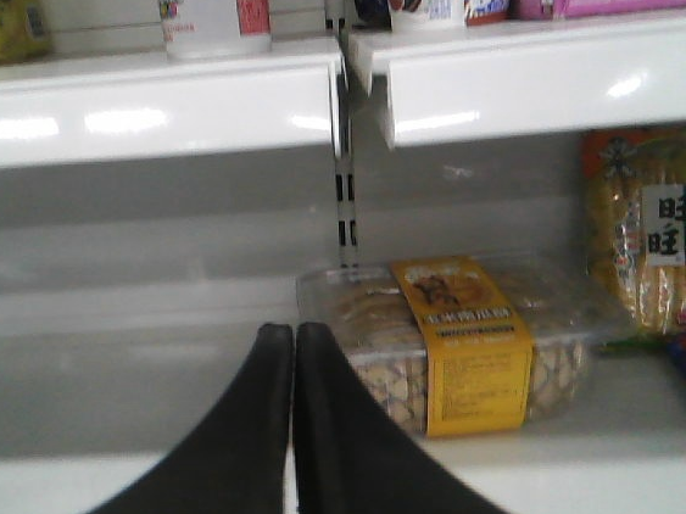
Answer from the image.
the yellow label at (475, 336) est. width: 2.8 inches
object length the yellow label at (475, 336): 5.9 inches
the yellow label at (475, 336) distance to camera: 16.6 inches
